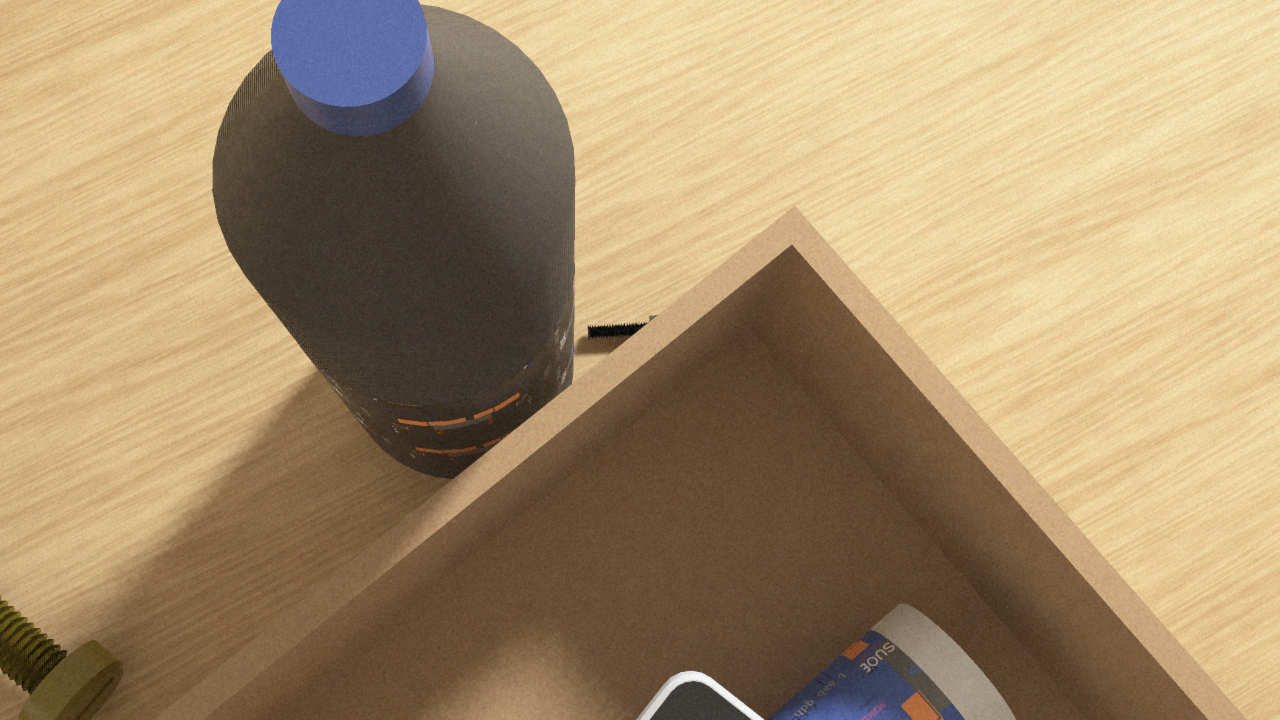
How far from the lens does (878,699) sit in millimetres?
518

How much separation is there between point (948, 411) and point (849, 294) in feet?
0.159

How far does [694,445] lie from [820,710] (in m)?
0.119

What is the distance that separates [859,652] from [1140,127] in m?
0.257

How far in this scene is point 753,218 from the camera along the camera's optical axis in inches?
24.30

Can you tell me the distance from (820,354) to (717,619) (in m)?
0.111

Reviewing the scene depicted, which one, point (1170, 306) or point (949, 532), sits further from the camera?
point (1170, 306)

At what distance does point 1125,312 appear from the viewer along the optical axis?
2.020ft

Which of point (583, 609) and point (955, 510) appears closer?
point (955, 510)

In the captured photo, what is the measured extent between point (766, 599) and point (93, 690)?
0.808 feet

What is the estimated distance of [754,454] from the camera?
594 mm

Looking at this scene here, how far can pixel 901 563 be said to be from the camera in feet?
1.926

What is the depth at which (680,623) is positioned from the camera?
57.8 centimetres

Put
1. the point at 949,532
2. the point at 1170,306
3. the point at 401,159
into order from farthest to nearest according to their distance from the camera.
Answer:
the point at 1170,306 > the point at 949,532 > the point at 401,159

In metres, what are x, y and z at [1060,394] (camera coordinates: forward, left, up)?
(0.607, -0.167, -0.014)

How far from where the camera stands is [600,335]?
598 millimetres

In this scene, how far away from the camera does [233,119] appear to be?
1.180ft

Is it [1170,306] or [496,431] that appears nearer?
[496,431]

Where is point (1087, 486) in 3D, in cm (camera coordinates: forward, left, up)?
(60.0, -17.6, -5.0)

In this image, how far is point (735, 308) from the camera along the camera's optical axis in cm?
52.3

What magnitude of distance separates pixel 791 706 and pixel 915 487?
0.092m

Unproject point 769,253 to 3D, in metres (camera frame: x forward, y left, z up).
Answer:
(0.489, -0.041, 0.034)

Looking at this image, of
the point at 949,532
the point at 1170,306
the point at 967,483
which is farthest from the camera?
the point at 1170,306
